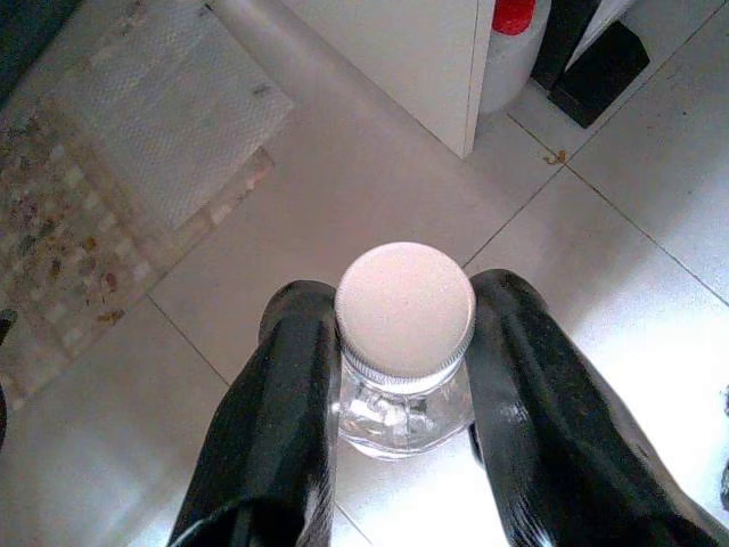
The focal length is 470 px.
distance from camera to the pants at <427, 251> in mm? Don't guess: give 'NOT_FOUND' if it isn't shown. NOT_FOUND
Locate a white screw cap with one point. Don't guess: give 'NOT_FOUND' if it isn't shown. <404, 299>
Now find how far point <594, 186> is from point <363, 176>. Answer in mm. The Euclidean distance from point <363, 176> to point <594, 186> measures 326 mm.
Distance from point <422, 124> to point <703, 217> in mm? The segment joining point <703, 217> and point <422, 124> has a length of 400 mm.
